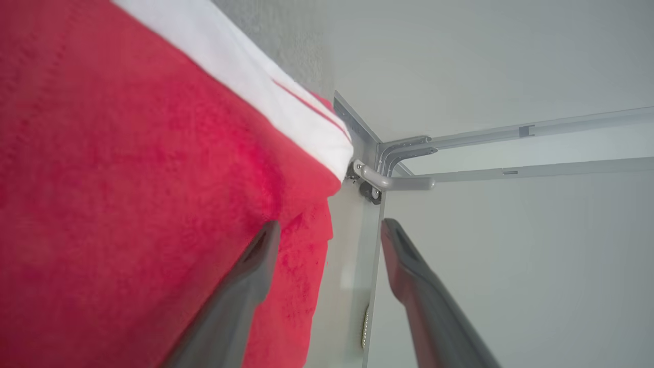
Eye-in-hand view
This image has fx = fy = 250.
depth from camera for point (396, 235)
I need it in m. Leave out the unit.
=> 0.091
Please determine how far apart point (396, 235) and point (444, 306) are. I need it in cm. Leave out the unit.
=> 3.2
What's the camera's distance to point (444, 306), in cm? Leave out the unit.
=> 6.3
